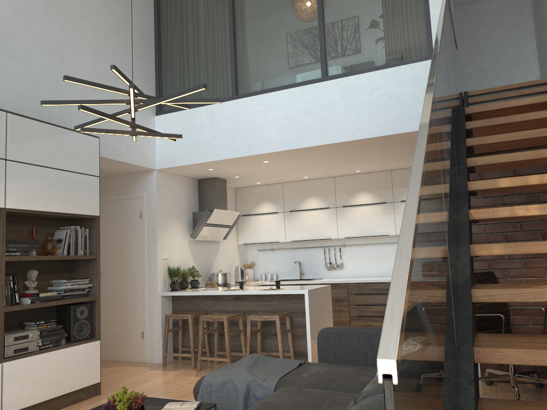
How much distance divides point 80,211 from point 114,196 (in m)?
1.89

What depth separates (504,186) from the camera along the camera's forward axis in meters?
2.51

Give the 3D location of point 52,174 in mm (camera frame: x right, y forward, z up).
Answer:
(-1948, 4168, 266)

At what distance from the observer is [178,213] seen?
252 inches

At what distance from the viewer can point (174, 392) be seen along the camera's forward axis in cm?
444

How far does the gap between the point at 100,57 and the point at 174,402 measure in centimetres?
400

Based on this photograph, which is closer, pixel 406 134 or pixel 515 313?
pixel 515 313

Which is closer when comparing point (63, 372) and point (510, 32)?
point (63, 372)

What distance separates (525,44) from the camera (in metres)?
8.11

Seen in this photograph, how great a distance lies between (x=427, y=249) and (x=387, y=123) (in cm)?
400

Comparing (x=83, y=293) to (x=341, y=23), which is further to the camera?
(x=341, y=23)

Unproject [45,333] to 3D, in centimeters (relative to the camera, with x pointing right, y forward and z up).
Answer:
(-195, 405, -110)

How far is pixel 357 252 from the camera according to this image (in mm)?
7303

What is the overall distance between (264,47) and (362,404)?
4856mm

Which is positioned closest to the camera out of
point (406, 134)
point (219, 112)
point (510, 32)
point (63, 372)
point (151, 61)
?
point (63, 372)

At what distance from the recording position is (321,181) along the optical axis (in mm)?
7305

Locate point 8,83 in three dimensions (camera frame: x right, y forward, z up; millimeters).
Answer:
(-2372, 4245, 1094)

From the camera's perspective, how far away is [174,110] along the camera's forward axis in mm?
6027

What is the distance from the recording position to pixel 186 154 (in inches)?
231

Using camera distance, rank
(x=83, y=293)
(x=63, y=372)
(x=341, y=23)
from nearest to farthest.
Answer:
(x=63, y=372)
(x=83, y=293)
(x=341, y=23)

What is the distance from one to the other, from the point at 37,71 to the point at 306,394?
3864 millimetres

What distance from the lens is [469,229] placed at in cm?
225

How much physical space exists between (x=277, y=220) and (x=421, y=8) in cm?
381
